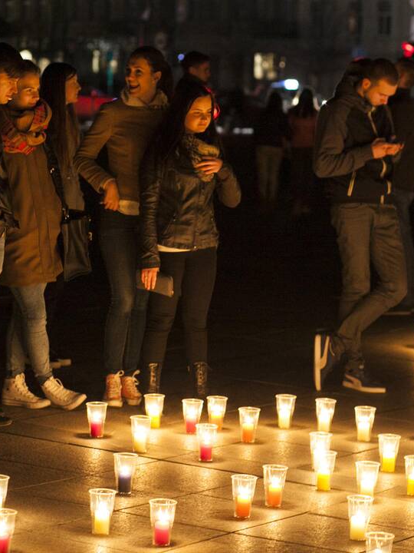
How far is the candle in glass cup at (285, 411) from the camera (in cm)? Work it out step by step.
Edge pixels: (285, 393), (285, 429)
Actual size ≈ 19.3 cm
Size in the image = 429 - 393 = 36 px
Focal length ≈ 1520 px
Depth = focal length · actual size / size in the image = 1520 · 19.3 / 36 = 814.9 cm
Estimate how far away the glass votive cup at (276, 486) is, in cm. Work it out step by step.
Edge pixels: (275, 464), (275, 508)
Actual size ≈ 18.9 cm
Size in the image = 508 - 464 = 44 px
Depth = focal length · actual size / size in the image = 1520 · 18.9 / 44 = 652.9 cm
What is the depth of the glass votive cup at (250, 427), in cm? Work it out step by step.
Edge pixels: (249, 406), (249, 443)
Actual size ≈ 19.2 cm
Size in the image = 443 - 406 = 37 px
Depth = focal length · actual size / size in the image = 1520 · 19.2 / 37 = 788.8 cm
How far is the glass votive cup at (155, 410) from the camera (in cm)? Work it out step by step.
Edge pixels: (154, 393), (154, 428)
Actual size ≈ 19.0 cm
Size in the image = 428 - 393 = 35 px
Depth = focal length · actual size / size in the image = 1520 · 19.0 / 35 = 825.1 cm
